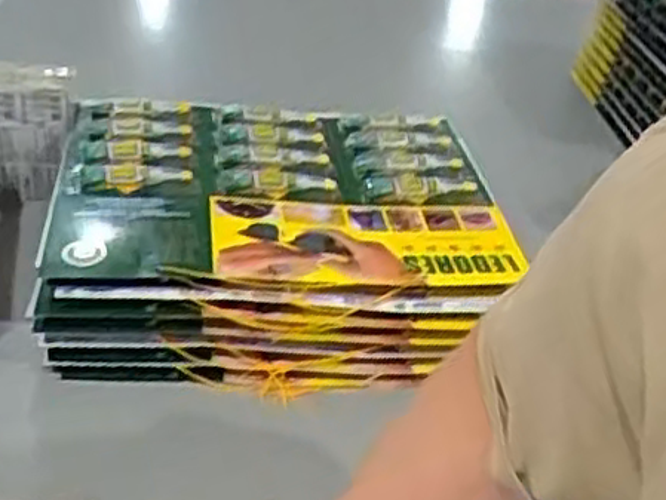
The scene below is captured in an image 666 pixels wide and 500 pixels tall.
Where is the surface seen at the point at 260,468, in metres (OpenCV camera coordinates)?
(-0.048, 0.143, 0.634)

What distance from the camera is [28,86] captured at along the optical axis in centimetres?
88.8

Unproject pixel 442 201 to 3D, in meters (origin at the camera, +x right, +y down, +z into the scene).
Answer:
(0.091, -0.041, 0.811)

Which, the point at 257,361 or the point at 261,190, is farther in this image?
the point at 261,190

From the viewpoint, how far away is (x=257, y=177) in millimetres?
796

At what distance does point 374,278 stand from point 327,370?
8.0 centimetres

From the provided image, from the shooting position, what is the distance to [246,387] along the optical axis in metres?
0.70

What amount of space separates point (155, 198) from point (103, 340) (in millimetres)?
134

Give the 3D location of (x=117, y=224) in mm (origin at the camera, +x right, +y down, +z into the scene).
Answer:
(-161, -19, 714)

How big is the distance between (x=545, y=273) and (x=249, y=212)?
0.41m

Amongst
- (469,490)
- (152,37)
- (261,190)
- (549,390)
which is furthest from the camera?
(152,37)

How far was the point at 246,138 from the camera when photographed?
870 mm

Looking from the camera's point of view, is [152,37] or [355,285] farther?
[152,37]

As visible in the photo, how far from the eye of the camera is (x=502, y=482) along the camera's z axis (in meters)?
0.45

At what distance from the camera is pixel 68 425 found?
650 millimetres

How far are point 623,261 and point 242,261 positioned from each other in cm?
41.8

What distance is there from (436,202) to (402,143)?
116 millimetres

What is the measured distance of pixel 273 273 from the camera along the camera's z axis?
0.68 meters

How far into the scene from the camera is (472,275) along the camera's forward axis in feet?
2.32

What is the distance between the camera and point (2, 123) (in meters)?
0.88

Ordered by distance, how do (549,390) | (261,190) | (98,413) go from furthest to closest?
1. (261,190)
2. (98,413)
3. (549,390)

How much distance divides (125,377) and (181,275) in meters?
0.10

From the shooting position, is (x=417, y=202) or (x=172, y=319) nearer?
(x=172, y=319)
